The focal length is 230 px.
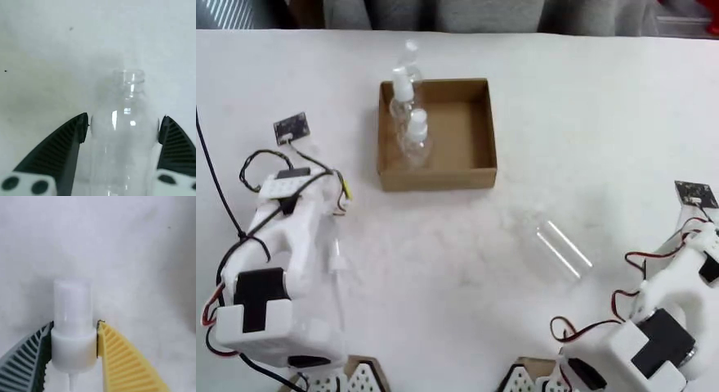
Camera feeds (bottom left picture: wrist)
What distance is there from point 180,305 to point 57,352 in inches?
2.93

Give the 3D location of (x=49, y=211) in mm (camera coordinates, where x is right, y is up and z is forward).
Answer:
(-24, 41, 112)

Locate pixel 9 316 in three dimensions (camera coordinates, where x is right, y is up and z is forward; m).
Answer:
(-0.048, -0.012, 0.123)

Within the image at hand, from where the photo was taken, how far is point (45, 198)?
111mm

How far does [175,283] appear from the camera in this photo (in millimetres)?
133

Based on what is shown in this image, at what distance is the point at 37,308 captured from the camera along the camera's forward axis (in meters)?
0.124

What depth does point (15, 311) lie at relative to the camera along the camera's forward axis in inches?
4.82

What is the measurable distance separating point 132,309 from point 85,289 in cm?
3.8

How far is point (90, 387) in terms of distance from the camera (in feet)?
0.470

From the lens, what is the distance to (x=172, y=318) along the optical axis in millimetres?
138

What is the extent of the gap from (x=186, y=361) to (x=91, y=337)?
0.235 feet

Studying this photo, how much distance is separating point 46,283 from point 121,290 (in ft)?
0.137

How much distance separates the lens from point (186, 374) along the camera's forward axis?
14.9 cm

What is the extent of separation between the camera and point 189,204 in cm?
12.3

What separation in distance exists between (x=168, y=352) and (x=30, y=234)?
0.105 meters

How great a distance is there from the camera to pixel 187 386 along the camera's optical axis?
0.152m

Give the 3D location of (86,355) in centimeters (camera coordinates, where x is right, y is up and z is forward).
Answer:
(-0.5, -3.0, 11.1)

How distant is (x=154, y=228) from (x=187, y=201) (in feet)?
0.067
